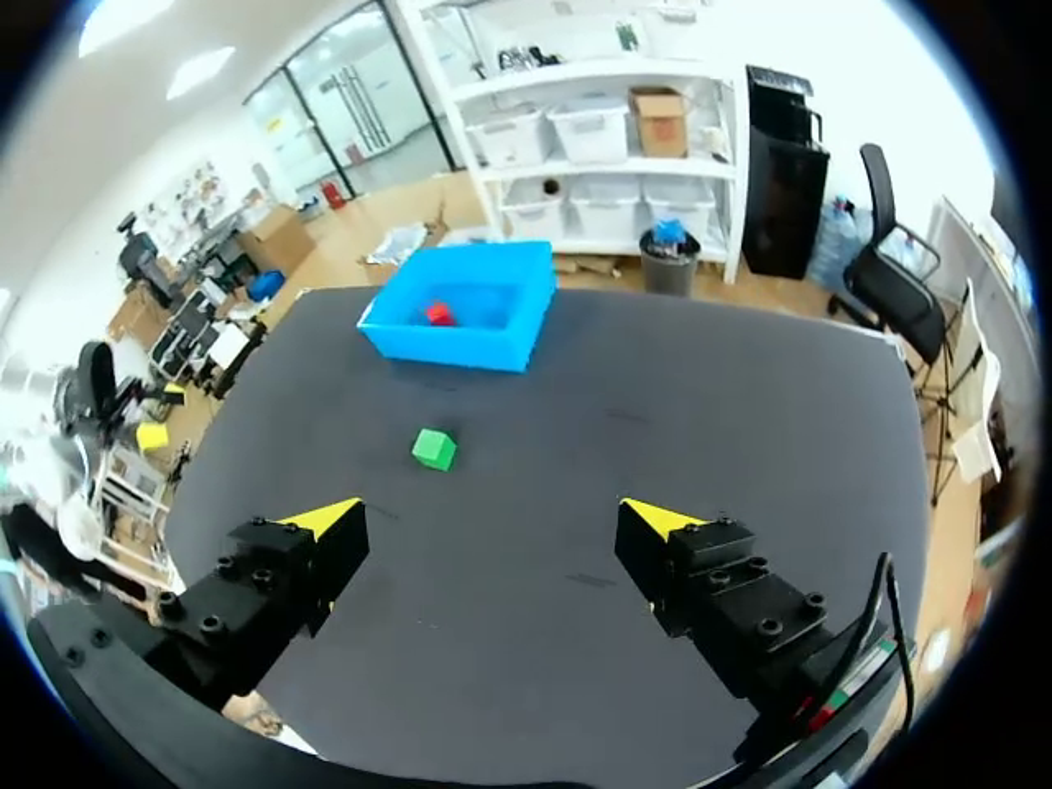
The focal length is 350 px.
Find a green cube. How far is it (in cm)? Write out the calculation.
Position in the image: (431, 449)
Edges: (415, 442), (454, 455)
Size in the image = sqrt((454 - 415)**2 + (455 - 442)**2) = 41 px
Real size ~ 4.2 cm
Distance from the camera = focal length * real size / size in the image = 350 * 4.2 / 41 = 35.9 cm
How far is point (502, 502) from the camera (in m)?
0.31
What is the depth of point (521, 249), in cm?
43.2
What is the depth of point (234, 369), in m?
2.01
